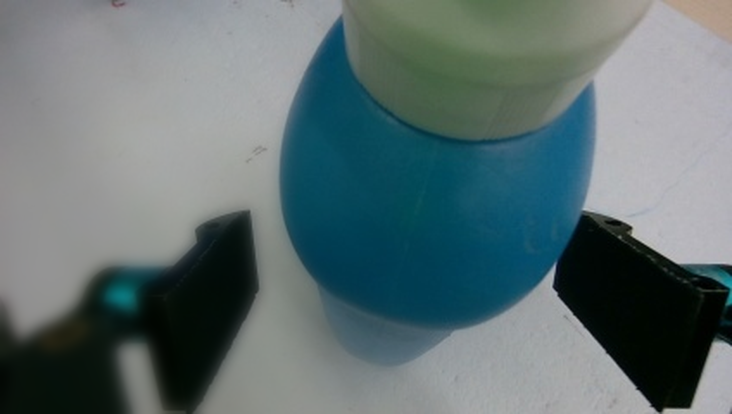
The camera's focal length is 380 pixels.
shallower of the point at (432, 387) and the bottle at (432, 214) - The bottle at (432, 214)
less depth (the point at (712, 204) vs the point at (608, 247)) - The point at (608, 247)
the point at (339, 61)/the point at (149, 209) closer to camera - The point at (339, 61)
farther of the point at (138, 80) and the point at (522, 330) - The point at (138, 80)
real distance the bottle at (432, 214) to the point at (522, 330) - 7.3 inches
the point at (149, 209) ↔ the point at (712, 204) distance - 13.8 inches
